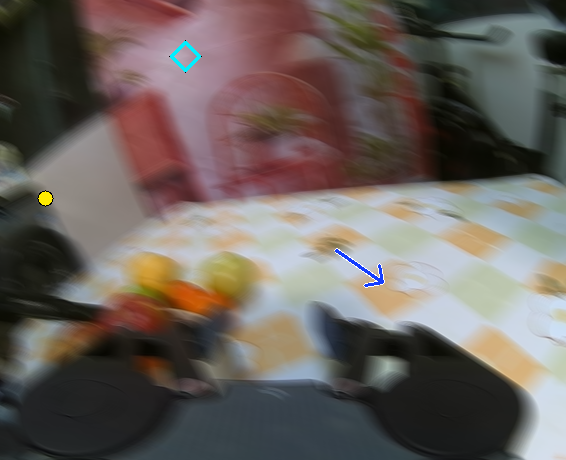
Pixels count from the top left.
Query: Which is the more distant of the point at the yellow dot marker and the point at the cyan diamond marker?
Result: That would be the point at the yellow dot marker.
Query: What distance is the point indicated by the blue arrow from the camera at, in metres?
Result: 0.21 metres or so.
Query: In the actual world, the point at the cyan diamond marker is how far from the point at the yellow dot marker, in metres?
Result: Estimated: 1.06 metres.
